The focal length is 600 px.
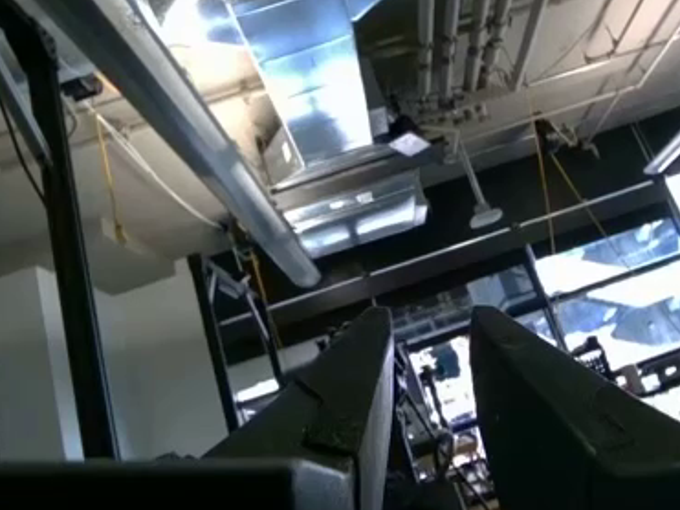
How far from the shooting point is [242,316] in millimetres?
3895

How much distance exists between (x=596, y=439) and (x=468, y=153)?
3.961 metres

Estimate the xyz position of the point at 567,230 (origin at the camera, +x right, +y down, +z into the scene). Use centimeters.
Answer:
(165.0, -17.9, 418.2)

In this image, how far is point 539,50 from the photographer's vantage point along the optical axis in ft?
10.326

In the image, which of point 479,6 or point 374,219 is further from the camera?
point 374,219

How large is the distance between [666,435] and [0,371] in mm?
3710

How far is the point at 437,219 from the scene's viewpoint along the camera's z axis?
167.59 inches

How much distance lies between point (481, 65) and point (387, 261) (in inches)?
61.67

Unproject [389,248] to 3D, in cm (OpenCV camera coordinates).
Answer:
(35.8, -4.7, 420.2)

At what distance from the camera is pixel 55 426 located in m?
3.155

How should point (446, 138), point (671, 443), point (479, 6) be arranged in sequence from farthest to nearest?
point (446, 138), point (479, 6), point (671, 443)

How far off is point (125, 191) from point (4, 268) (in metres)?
0.945

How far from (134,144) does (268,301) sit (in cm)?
158.7

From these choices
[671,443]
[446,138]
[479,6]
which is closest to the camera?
[671,443]

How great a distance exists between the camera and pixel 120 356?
370.2cm

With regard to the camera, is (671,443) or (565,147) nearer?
(671,443)

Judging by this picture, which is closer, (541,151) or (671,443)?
(671,443)

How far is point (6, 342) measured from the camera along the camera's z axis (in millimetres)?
3308

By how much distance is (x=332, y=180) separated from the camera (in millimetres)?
3455

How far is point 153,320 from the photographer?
12.392 feet

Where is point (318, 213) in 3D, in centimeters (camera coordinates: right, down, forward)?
(-12.3, -24.8, 358.1)

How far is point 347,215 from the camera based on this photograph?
12.072 feet
